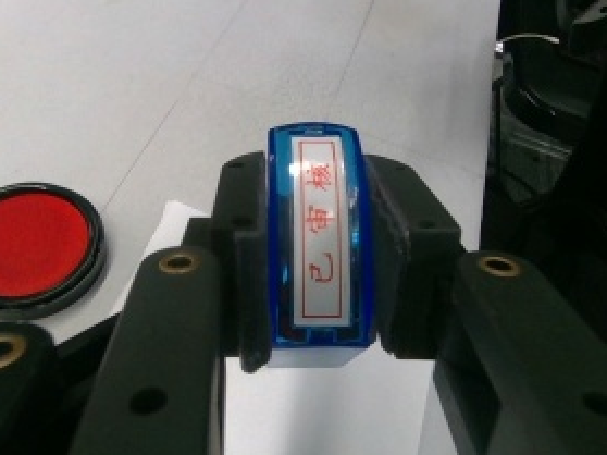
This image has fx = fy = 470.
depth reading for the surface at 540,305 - 71 mm
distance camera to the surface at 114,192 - 249 mm
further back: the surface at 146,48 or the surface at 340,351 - the surface at 146,48
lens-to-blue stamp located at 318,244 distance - 100 mm
